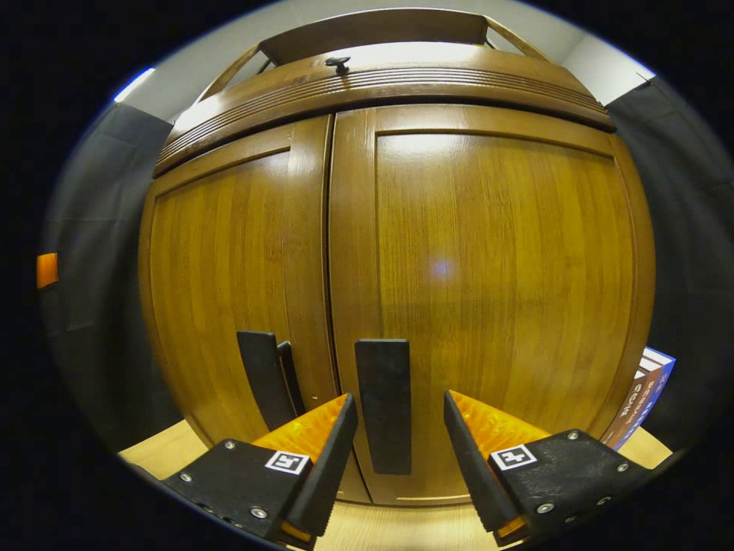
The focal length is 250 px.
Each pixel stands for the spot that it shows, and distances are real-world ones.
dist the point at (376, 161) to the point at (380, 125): 0.04 metres.
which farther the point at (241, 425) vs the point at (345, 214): The point at (241, 425).
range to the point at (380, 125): 0.15 metres.
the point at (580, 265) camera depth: 0.13 metres.
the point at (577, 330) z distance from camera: 0.14 metres.
